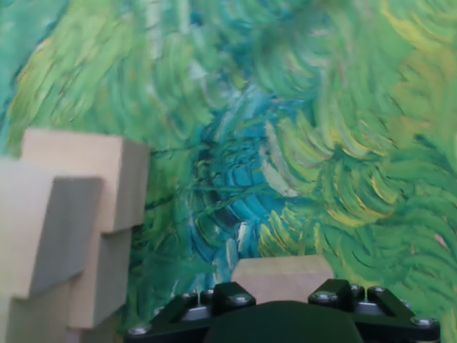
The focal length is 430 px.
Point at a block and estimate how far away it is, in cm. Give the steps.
Pixel: (40, 201)
Edges: (17, 297), (42, 169)
Span in the image = sqrt((42 - 17)^2 + (297 - 169)^2) = 130 px
Physical span ≈ 6.1 cm
Depth = focal length * physical span / span in the image = 430 * 6.1 / 130 = 20.2 cm
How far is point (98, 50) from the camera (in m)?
0.32
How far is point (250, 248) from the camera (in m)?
0.32
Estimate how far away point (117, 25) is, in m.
0.33
